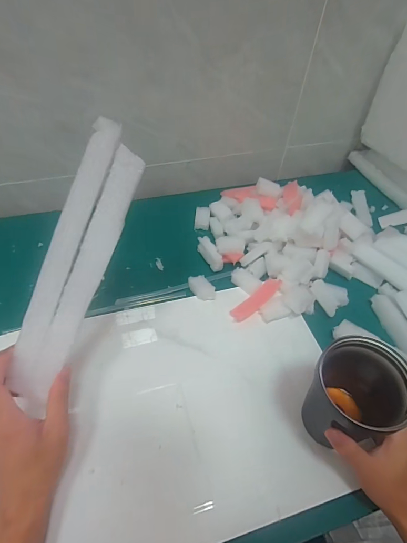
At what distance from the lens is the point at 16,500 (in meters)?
0.285

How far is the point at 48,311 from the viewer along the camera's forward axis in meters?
0.311

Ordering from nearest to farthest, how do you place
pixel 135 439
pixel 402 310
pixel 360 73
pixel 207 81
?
pixel 135 439 < pixel 402 310 < pixel 207 81 < pixel 360 73

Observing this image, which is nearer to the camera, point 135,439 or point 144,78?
point 135,439

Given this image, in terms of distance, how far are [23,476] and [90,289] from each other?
0.567 feet

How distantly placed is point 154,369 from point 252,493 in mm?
182

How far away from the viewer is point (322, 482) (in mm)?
366

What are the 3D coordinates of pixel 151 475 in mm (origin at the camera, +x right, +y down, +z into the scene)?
(-57, 226, 362)

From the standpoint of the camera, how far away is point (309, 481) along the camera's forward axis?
36.6 centimetres

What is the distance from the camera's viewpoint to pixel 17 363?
0.317 meters

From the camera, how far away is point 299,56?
622 millimetres

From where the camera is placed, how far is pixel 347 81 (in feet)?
2.256

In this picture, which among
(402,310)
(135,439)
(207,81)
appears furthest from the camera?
(207,81)

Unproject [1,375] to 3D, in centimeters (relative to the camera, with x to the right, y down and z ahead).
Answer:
(-18.7, 9.6, 30.2)

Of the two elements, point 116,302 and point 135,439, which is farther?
point 116,302

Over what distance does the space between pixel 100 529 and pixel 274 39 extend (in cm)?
76.4

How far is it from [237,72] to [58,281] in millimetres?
531

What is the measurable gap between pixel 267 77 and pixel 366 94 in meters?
0.248

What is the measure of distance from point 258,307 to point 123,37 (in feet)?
1.523

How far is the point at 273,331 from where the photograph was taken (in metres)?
0.486

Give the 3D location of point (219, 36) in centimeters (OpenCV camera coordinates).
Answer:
(2.6, -39.9, 55.4)

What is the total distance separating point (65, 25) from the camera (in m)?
0.483

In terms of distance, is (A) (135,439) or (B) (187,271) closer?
(A) (135,439)
